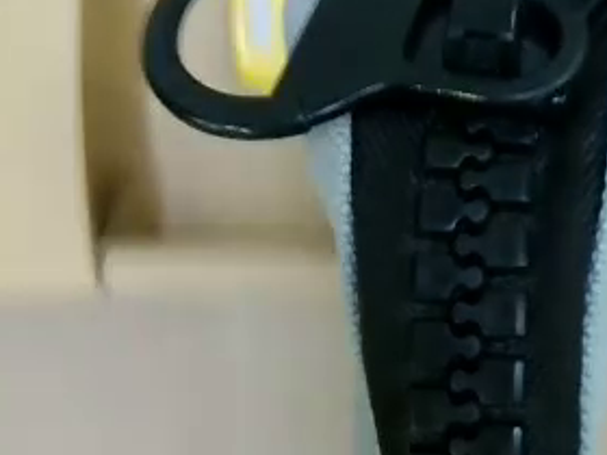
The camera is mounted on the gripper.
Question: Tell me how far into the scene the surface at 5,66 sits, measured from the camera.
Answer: 27.4 centimetres

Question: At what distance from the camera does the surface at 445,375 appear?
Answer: 8.8 centimetres

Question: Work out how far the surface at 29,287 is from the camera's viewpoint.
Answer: 28.6 centimetres

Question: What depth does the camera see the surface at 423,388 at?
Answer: 8.9 centimetres

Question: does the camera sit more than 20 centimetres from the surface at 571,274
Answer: no

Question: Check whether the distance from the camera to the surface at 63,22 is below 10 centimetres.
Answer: no

